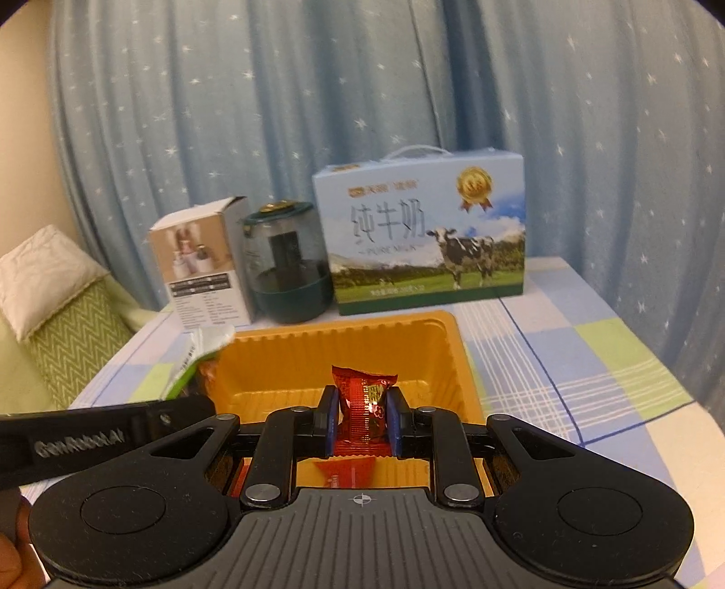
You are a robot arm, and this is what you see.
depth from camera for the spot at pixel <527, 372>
about 330 mm
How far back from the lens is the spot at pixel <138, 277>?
about 1157 mm
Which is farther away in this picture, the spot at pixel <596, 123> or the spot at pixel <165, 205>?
the spot at pixel <165, 205>
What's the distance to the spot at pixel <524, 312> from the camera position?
about 424 mm
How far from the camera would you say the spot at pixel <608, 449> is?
about 223 mm
